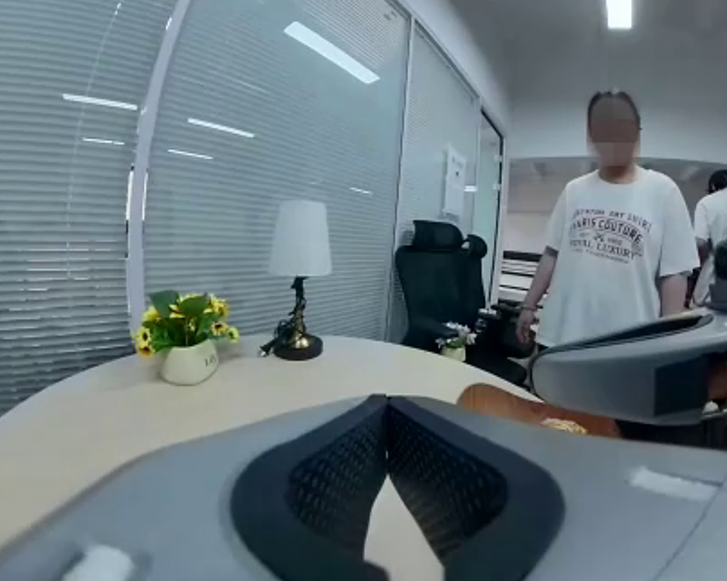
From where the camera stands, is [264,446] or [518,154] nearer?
[264,446]

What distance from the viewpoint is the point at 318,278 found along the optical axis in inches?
41.07

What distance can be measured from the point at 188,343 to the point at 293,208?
1.183 ft

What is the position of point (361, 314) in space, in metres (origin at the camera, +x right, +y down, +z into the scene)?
(-0.009, 0.114, 1.268)

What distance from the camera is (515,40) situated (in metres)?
2.045

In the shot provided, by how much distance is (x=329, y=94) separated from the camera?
886mm

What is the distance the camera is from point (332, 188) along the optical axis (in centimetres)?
100.6

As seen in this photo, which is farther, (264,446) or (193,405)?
(193,405)

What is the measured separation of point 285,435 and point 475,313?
5.990ft

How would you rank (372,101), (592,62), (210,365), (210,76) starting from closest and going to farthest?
1. (210,365)
2. (210,76)
3. (372,101)
4. (592,62)

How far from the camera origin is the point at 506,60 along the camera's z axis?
2.274 m

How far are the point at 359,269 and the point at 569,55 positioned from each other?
3.458 m

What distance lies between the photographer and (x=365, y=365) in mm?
647

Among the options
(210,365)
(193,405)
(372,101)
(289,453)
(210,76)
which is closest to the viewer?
(289,453)

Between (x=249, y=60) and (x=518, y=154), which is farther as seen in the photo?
(x=518, y=154)

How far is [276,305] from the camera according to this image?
36.64 inches

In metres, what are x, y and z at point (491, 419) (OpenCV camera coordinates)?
(0.043, 0.045, 0.084)

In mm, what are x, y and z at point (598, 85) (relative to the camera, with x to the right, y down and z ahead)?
(2455, -2114, 1803)

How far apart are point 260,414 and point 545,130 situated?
343.9 centimetres

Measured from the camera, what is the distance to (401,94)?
1.174 meters

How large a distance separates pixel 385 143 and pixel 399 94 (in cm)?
30.7

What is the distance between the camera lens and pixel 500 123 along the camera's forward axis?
7.549 feet

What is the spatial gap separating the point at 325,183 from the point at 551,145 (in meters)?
2.773
